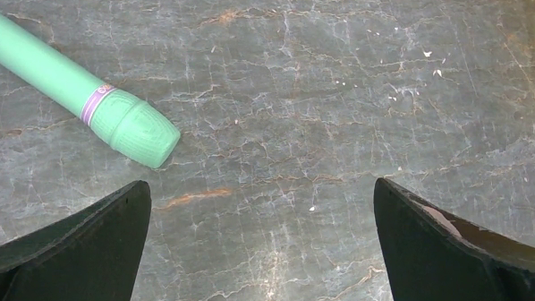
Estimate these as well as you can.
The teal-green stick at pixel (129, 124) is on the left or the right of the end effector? Left.
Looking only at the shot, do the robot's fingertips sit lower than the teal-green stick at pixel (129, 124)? Yes.
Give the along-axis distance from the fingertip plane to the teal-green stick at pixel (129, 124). 110 mm.
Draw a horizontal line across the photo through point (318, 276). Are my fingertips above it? Yes.
